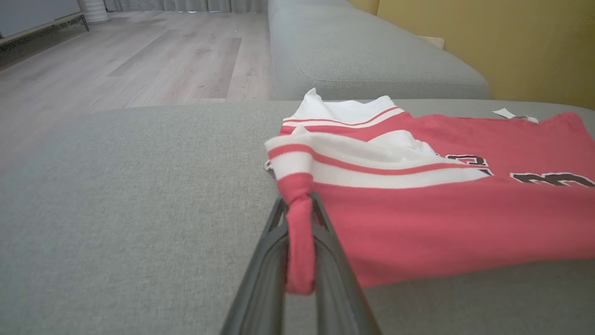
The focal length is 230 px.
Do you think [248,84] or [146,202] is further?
[248,84]

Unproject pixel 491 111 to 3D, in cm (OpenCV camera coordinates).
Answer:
(32.5, -11.0, 36.8)

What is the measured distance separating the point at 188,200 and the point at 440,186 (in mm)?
196

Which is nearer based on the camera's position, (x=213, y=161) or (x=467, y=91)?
(x=213, y=161)

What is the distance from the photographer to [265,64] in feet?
5.002

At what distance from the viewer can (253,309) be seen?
5.6 centimetres

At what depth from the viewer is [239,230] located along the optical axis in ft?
0.567

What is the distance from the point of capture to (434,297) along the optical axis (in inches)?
5.71

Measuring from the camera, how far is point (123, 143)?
0.256 metres

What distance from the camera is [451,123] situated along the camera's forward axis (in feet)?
0.917

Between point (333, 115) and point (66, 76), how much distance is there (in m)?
1.781

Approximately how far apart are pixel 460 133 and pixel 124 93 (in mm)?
1435

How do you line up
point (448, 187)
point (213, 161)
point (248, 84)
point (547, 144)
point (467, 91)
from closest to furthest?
1. point (448, 187)
2. point (213, 161)
3. point (547, 144)
4. point (467, 91)
5. point (248, 84)

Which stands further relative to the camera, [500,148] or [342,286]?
[500,148]

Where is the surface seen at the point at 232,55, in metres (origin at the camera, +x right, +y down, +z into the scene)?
(-0.473, -0.889, 1.633)

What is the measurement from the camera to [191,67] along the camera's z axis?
4.687 ft

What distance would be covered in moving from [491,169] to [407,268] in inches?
6.78

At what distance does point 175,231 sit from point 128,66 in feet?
5.711

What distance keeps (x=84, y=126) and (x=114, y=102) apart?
101.6 cm

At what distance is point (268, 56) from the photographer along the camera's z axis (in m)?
1.643

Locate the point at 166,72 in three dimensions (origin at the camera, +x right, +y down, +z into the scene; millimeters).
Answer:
(-793, -636, 1350)

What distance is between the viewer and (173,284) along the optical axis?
0.143 meters

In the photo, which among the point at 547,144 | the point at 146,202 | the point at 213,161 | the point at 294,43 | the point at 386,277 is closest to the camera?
the point at 386,277
